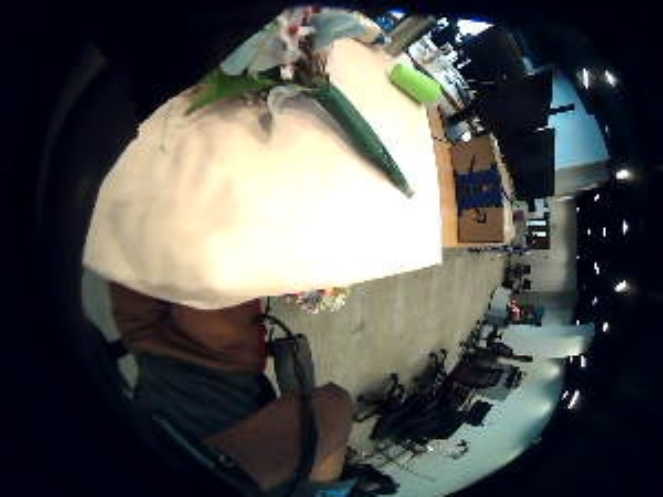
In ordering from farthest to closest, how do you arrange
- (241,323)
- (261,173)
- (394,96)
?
(241,323) > (394,96) > (261,173)

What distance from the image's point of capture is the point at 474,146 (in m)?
0.378

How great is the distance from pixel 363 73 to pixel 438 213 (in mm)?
351

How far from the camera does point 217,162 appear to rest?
15.3 centimetres

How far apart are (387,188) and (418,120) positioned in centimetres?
23.9

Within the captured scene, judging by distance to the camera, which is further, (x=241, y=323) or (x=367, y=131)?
(x=241, y=323)

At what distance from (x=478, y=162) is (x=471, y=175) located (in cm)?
4.9

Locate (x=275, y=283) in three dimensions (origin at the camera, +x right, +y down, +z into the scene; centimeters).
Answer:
(-6.8, 4.4, 20.2)

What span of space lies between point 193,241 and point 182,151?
0.105 metres

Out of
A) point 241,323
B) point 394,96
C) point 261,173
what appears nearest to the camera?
point 261,173

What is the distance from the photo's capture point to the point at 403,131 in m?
0.282

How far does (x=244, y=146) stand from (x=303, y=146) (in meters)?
0.076

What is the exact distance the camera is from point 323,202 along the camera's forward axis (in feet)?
0.712

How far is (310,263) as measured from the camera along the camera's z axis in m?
0.218

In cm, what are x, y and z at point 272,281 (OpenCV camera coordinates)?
(-7.0, 4.1, 20.0)

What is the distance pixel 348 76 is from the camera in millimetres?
211

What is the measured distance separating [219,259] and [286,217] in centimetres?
9.0

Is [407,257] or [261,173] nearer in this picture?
[261,173]

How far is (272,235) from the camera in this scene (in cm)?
19.3

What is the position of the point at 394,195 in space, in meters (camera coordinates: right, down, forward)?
(0.110, -0.090, 0.276)

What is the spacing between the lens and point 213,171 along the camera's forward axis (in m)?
0.152

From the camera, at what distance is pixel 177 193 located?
138 mm

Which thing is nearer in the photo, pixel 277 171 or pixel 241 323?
pixel 277 171
